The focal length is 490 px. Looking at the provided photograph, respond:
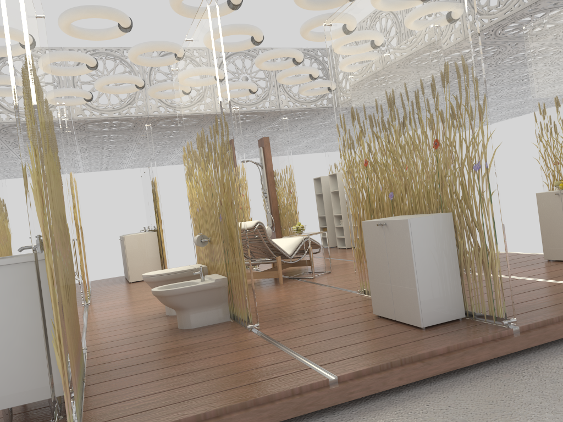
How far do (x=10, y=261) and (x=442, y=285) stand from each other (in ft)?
8.32

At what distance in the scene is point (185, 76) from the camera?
15.6 feet

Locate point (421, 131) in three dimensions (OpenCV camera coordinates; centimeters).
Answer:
(100, -57, 349)

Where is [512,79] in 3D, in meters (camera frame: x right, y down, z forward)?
(4.37, -2.49, 9.23)

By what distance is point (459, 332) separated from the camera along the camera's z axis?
3013mm

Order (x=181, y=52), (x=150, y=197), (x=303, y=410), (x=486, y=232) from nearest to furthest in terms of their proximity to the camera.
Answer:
(x=303, y=410) < (x=486, y=232) < (x=181, y=52) < (x=150, y=197)

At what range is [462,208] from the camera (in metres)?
3.20

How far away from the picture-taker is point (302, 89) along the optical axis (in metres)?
8.89

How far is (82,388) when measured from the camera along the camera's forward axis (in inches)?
103

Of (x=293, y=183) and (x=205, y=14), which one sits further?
(x=293, y=183)

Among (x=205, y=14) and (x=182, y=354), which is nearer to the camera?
(x=182, y=354)

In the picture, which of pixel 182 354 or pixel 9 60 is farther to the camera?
pixel 182 354

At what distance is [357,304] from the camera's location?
419 centimetres

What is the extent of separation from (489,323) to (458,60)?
1.68 meters

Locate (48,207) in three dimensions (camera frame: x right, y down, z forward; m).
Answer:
(-0.99, -0.01, 2.06)

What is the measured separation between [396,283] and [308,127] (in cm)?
877

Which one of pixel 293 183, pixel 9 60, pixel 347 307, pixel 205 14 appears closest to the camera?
pixel 9 60

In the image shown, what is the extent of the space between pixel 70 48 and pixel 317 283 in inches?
229

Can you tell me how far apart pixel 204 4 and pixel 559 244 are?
4.13m

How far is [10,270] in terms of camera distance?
7.62 ft

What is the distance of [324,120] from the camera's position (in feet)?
36.3

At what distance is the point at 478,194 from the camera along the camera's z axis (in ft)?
10.0

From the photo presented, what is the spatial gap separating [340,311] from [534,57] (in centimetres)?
371
